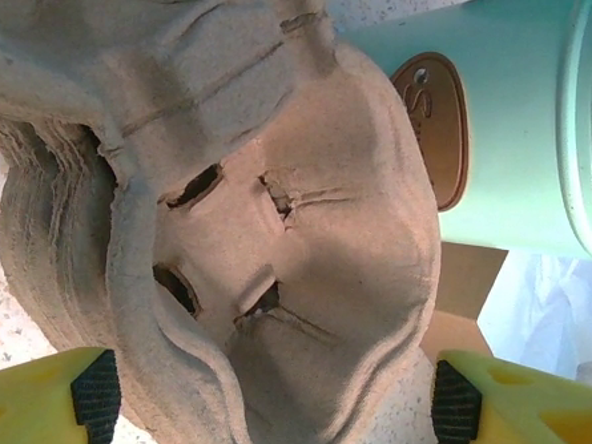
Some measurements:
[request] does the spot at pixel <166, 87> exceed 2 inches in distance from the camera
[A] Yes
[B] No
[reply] [A]
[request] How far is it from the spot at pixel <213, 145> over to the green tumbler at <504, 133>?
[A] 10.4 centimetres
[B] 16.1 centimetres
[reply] [A]
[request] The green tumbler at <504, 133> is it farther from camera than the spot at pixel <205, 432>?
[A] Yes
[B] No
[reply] [A]
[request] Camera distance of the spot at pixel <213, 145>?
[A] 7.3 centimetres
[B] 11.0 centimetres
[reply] [B]
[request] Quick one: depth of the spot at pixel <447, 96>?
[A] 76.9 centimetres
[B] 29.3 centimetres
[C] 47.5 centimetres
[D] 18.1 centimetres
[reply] [D]
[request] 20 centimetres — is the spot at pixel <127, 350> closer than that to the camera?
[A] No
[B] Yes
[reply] [B]
